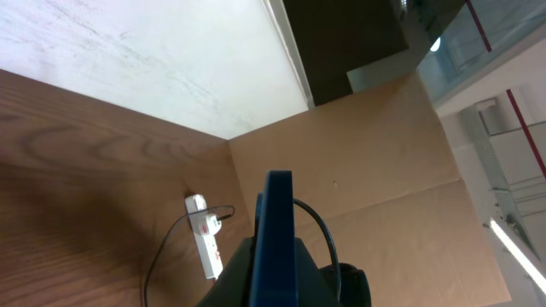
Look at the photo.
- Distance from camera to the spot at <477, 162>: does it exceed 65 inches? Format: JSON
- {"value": true}
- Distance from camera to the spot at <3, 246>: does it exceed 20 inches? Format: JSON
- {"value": false}
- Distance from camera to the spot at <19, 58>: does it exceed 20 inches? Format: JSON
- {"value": false}
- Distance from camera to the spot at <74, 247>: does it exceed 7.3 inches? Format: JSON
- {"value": true}
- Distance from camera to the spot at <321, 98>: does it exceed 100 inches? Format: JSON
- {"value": false}
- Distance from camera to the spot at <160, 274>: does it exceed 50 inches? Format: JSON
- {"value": false}
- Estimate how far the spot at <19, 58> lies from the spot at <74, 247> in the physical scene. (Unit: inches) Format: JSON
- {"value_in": 10.3}
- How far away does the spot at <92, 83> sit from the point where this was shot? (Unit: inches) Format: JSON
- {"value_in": 18.2}
